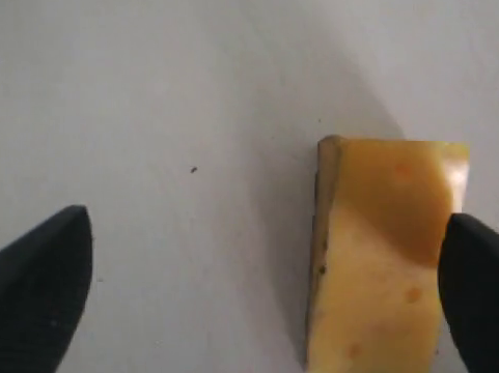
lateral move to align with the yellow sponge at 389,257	3 centimetres to the right
